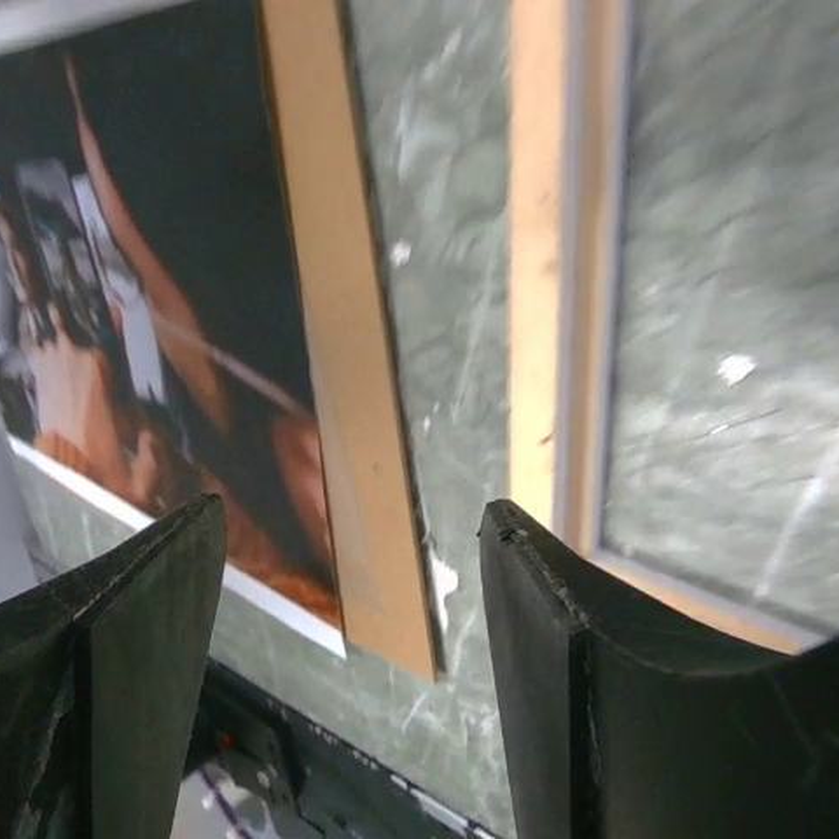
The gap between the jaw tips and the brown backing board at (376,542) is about 0.164m.
